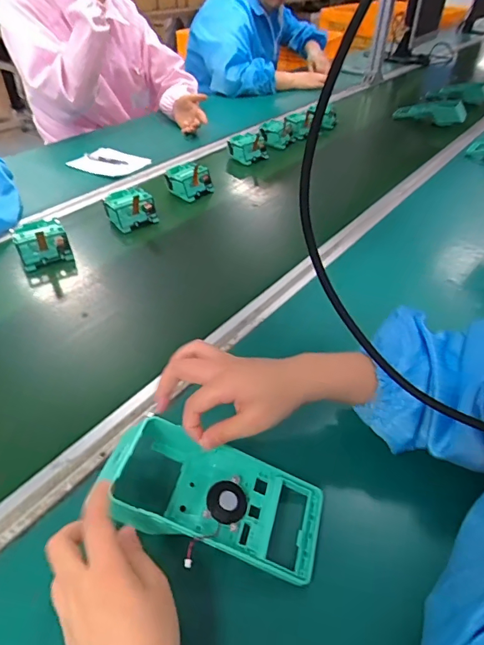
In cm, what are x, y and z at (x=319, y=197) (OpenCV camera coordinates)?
(22.4, -35.9, 123.2)

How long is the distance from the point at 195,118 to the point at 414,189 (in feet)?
1.810

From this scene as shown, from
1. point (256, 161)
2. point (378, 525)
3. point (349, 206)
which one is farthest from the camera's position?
point (349, 206)

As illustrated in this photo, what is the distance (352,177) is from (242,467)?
1.018 m

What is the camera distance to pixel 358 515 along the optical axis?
36.9 cm

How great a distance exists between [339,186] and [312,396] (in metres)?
0.980

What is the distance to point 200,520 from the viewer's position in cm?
34.5

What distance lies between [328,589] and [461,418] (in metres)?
0.182

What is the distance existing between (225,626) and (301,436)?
0.598 ft

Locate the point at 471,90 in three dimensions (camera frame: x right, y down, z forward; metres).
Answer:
(0.686, -0.695, 1.280)

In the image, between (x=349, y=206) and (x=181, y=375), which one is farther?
(x=349, y=206)

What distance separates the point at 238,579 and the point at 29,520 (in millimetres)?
187

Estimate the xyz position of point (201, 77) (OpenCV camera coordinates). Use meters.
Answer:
(-0.137, -0.824, 1.439)

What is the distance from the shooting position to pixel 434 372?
0.366 m

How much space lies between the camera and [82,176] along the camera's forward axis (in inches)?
35.18

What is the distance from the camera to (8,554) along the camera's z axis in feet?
1.146

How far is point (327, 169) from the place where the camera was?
1.165 metres

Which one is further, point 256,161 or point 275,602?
point 256,161

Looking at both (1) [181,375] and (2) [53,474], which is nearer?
(1) [181,375]

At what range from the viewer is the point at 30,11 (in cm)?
98.5

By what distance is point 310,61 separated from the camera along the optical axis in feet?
4.895

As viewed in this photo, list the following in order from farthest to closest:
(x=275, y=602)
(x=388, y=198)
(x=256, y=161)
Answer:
(x=256, y=161)
(x=388, y=198)
(x=275, y=602)

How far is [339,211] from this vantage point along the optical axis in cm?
126.8
